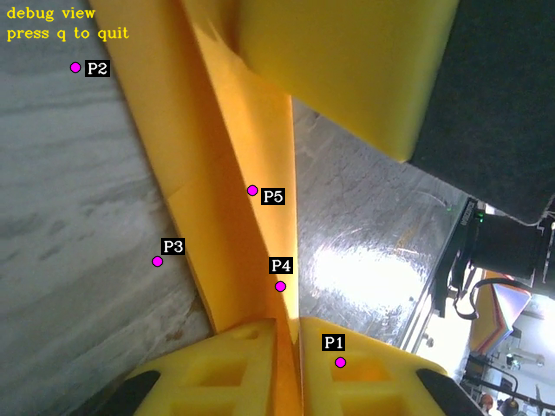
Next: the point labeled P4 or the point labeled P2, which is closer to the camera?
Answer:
the point labeled P2
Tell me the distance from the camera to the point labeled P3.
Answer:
7.0 centimeters
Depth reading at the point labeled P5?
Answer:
8.0 centimeters
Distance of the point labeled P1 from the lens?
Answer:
7.1 centimeters
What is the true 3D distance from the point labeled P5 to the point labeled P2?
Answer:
4.1 centimeters
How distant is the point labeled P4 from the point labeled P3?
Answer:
3.3 centimeters
